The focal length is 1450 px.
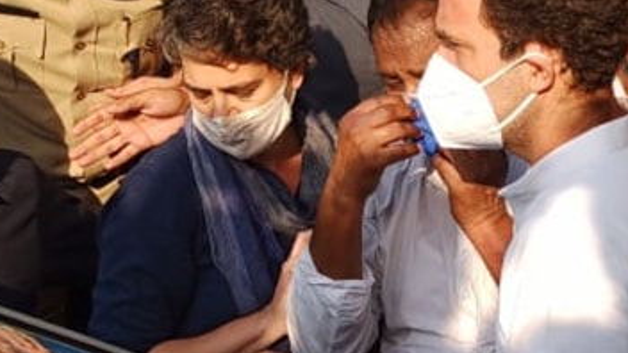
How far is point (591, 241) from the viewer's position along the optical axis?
193 cm

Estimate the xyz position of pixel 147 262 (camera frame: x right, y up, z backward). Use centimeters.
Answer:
(-30, -16, -264)

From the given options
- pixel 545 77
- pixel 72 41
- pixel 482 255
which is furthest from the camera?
pixel 72 41

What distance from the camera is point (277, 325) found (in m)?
2.66

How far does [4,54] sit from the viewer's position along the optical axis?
346 centimetres

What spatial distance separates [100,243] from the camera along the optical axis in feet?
8.97

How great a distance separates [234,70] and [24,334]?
1033mm

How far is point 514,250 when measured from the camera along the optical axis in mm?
2019

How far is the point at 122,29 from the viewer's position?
3517 millimetres

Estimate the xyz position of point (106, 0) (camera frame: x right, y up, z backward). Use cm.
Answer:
(-50, 42, -351)

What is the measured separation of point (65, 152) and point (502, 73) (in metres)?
1.64

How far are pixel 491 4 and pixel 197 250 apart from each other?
862 millimetres

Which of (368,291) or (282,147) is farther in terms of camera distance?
(282,147)

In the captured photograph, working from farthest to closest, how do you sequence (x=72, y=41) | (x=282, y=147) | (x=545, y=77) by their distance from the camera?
(x=72, y=41) → (x=282, y=147) → (x=545, y=77)

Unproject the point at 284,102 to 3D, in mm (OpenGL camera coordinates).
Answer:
(-58, 147, -2887)

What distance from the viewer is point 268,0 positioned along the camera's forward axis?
286cm

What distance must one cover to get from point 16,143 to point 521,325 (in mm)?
1870

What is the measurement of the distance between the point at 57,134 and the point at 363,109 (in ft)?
4.22

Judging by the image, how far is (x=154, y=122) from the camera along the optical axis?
128 inches

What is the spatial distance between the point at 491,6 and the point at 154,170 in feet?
2.93

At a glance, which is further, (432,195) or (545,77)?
(432,195)

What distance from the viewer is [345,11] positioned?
12.2 ft
